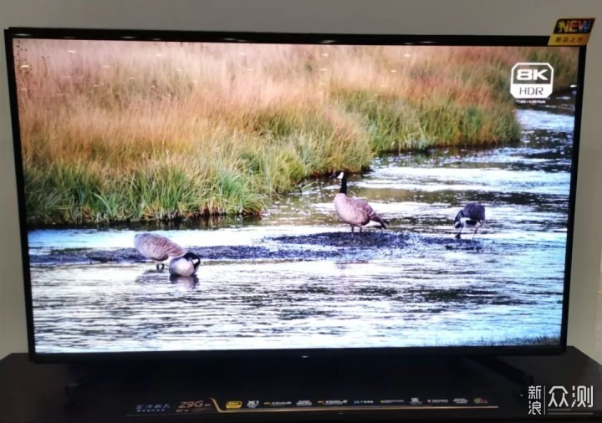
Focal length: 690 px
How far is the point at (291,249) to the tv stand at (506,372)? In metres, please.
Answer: About 0.87 metres.
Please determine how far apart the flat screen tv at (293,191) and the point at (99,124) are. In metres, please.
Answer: About 0.67 metres.
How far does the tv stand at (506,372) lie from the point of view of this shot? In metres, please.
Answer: About 2.41 metres.
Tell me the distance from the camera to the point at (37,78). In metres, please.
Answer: About 2.19 metres.
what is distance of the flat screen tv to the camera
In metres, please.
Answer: About 2.31 metres.
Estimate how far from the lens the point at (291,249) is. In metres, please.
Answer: About 2.32 metres.
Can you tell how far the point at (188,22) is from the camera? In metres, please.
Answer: About 2.53 metres.
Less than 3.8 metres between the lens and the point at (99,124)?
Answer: Yep.
